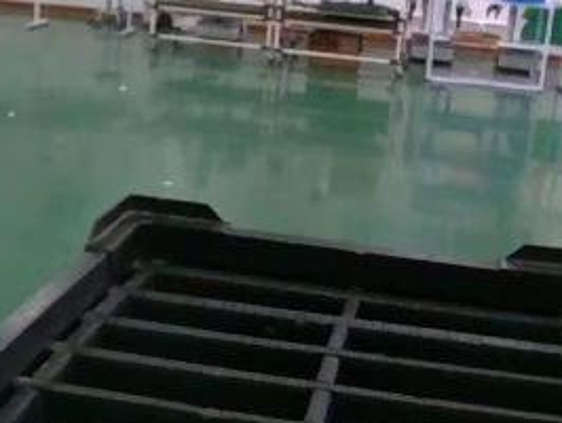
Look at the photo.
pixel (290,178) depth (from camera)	359.4 centimeters
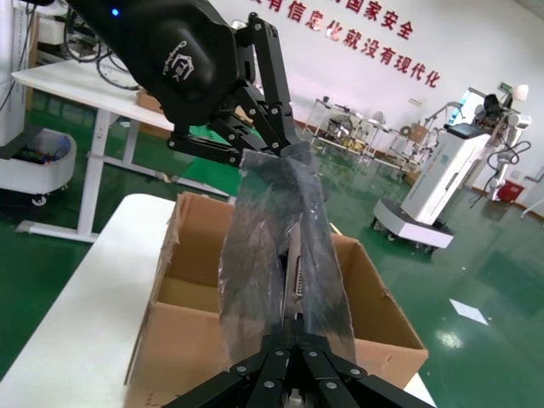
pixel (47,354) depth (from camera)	40.0 centimeters
